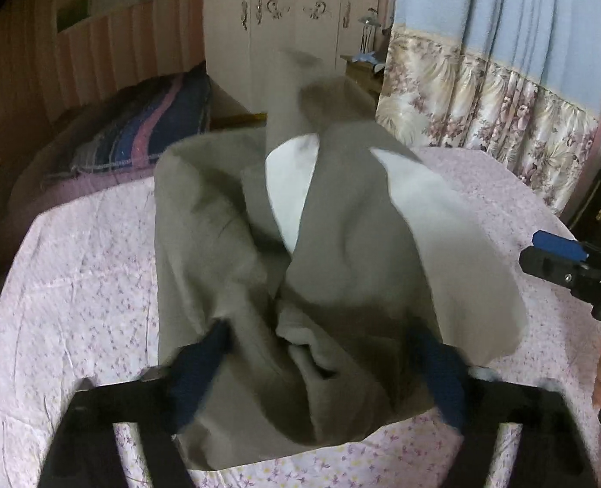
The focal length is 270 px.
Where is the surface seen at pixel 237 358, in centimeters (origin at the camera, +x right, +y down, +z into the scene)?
(-2.8, 4.9, 10.6)

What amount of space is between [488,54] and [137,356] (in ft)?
2.572

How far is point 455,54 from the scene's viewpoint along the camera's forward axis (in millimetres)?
331

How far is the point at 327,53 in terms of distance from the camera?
200.4 cm

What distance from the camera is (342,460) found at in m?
0.141

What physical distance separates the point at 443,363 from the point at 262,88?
2.567 metres

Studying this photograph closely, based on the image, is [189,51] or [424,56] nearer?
[424,56]

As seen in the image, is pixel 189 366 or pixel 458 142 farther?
pixel 458 142

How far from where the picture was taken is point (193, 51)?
2.099m

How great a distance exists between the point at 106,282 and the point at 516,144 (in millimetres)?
882

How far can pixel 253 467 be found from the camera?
13.5cm

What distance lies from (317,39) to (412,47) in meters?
2.098

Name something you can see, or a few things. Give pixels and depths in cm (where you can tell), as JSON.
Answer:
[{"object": "white wardrobe", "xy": [291, 31], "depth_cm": 178.9}, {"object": "pink floral bed sheet", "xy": [83, 277]}, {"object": "striped dark blanket", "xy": [144, 122], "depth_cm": 110.6}]

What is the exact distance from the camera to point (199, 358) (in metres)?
0.080

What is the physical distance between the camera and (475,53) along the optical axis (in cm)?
33.4

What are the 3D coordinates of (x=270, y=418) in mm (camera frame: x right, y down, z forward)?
(-14, 74, 95)

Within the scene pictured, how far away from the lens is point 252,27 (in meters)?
1.689
